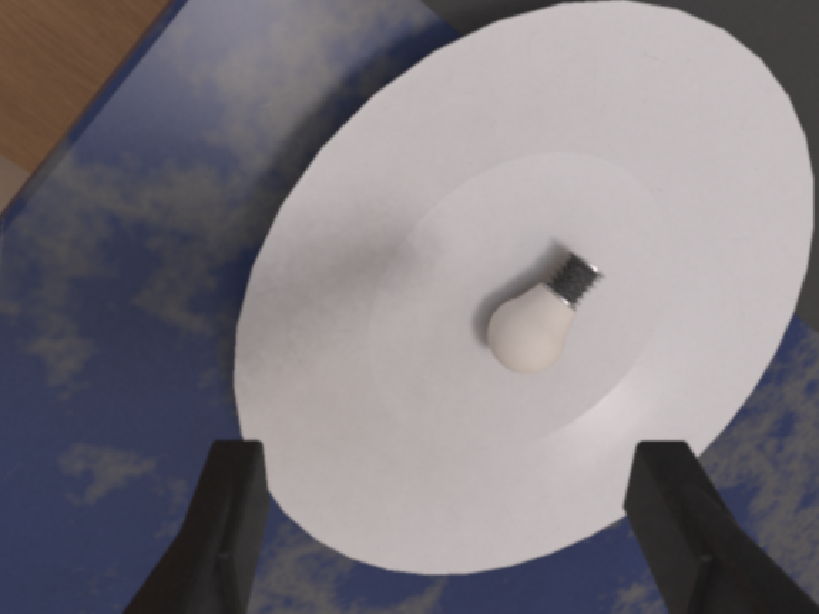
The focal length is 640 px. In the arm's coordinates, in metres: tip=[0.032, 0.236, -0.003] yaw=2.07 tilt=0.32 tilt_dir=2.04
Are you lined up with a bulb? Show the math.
Bulb: pixel (540, 318)
Spot straight below the gripper: (336, 281)
Offset right in the picture ≈ 0.059 m
Offset up in the picture ≈ -0.016 m
Picture right, in the arm's axes = (cos(yaw), sin(yaw)) = (cos(2.07), sin(2.07)) = (-0.479, 0.878)
Picture up, in the arm's axes = (-sin(yaw), cos(yaw)) = (-0.878, -0.479)
Move = offset right × picture right + offset up × picture up = 0.059 × (-0.479, 0.878) + (-0.016) × (-0.878, -0.479) = (-0.014, 0.059) m
Goal = tip + move = (0.032, 0.236) + (-0.014, 0.059) = (0.018, 0.295) m
Length of the move = √((-0.014)² + 0.059²) = 0.061 m
Lined up (within 0.02 m)? 0.061 ≥ 0.02, so no
